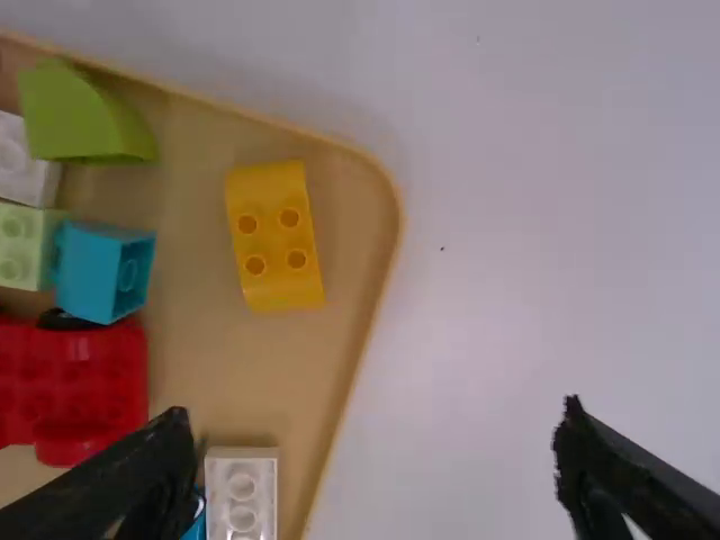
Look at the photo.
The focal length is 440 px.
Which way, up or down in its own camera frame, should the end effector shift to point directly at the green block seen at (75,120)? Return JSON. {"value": "up"}
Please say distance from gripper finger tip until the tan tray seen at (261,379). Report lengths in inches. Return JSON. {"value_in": 4.7}
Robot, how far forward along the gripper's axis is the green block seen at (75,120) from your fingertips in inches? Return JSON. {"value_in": 3.5}
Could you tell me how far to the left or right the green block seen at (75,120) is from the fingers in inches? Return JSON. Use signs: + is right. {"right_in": -4.0}
